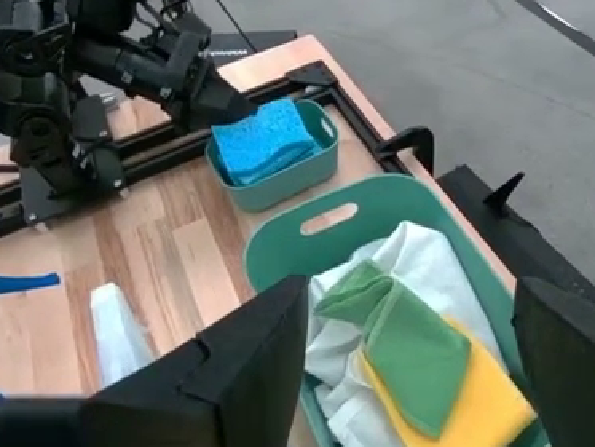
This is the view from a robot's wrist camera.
Camera-to-spot at pixel (466, 2) range?
(A) 4.29 m (B) 2.33 m
Answer:
B
how far the spot at pixel (359, 267) from the spot at pixel (329, 278)
(A) 0.03 m (B) 0.06 m
Answer:
A
Find the distance between the spot at pixel (224, 147) and the camera.
(A) 0.94 m (B) 0.64 m (C) 1.38 m
Answer:
B
Depth-wise, the spot at pixel (359, 267) or the spot at pixel (252, 7): which comes first?
(A) the spot at pixel (252, 7) (B) the spot at pixel (359, 267)
Answer:
B
Estimate the camera's range to the spot at pixel (586, 286).
(A) 0.88 m (B) 4.33 m (C) 1.49 m (D) 2.54 m
Answer:
A
